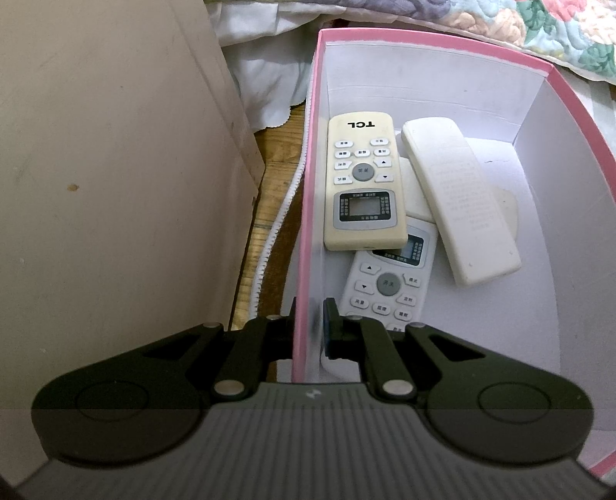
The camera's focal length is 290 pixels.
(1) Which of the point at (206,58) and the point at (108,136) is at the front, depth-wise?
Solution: the point at (108,136)
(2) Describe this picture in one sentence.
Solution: A black gripper reaches over an open pink-edged white container holding several remote controls, with a floral quilted fabric behind it and a beige panel to the left.
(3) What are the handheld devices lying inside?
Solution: An open white box with pink edges
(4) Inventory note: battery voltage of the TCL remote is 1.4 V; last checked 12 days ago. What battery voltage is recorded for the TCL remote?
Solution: The recorded battery voltage is 1.4 V.
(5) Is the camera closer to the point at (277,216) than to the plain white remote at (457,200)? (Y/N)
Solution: N
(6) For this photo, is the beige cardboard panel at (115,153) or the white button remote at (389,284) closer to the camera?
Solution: the beige cardboard panel
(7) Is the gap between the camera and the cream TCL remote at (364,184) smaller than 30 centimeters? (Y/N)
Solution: Y
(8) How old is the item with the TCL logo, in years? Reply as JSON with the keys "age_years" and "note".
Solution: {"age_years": null, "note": "The photo doesn't show how old it is."}
